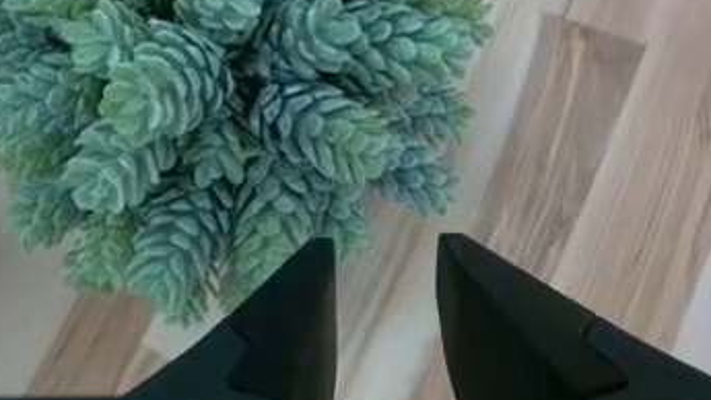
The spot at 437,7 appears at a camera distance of 17 cm.
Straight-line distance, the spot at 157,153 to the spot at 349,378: 14 cm.
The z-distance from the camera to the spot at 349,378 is 25 cm.
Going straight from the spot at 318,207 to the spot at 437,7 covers 6 cm.
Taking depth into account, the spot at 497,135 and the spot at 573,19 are 6 cm apart.
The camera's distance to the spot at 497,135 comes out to 26 cm.
